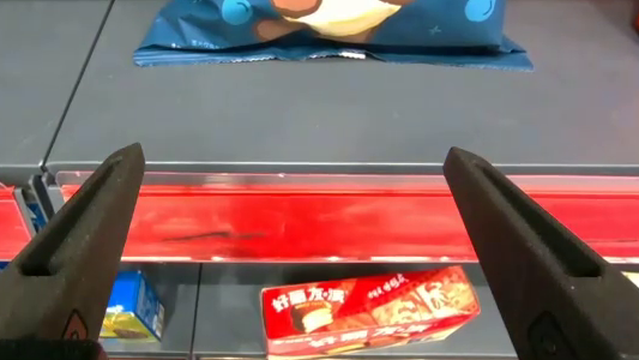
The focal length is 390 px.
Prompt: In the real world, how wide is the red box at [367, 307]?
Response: 8.4 cm

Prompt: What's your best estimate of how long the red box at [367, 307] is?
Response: 23.7 cm

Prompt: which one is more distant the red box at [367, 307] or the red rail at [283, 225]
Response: the red box

